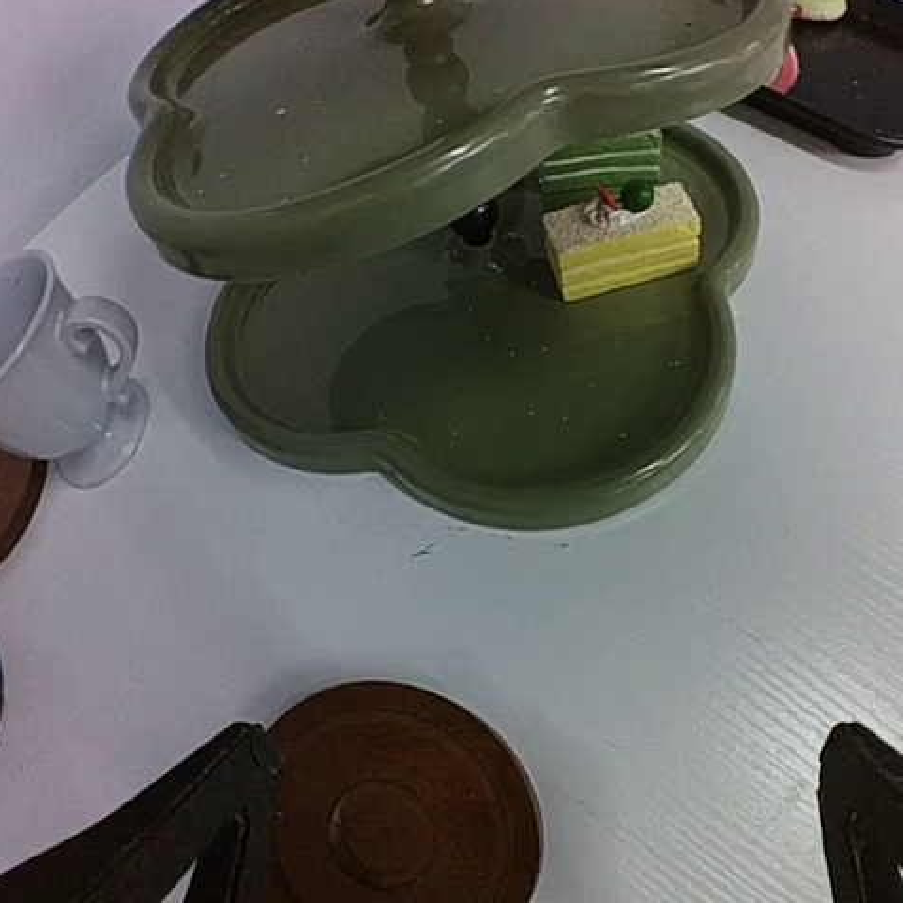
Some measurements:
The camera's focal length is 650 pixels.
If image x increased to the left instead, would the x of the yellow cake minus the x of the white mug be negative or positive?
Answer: negative
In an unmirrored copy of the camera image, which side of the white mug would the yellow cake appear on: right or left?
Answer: right
